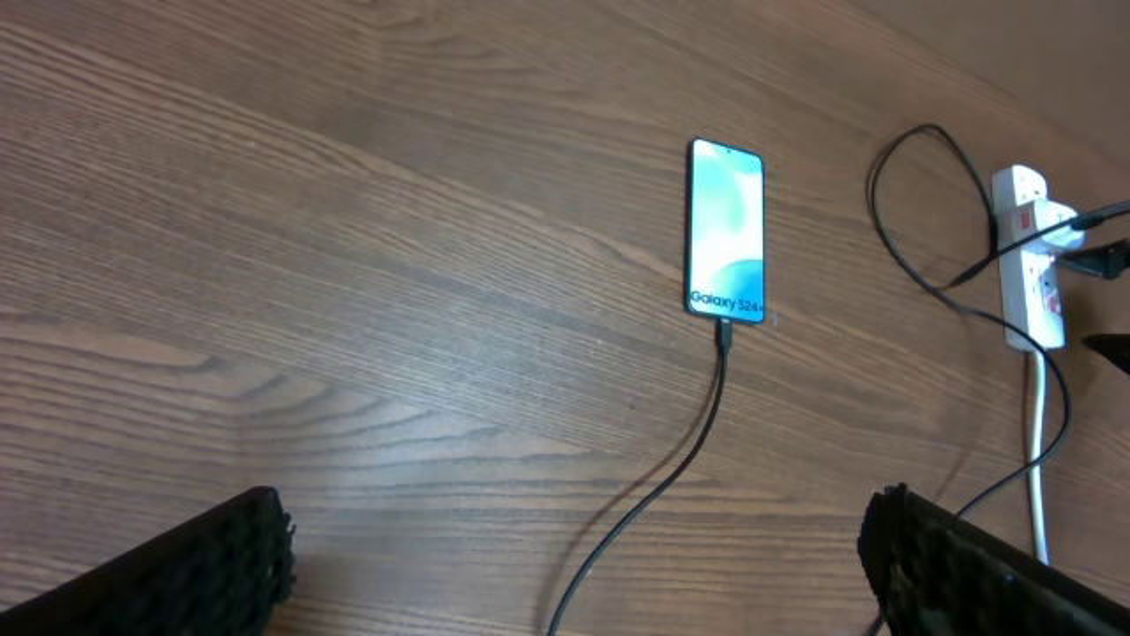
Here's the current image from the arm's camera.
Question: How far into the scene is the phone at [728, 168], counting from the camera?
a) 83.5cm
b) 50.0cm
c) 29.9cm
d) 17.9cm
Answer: b

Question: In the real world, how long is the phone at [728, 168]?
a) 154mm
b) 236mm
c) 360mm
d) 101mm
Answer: a

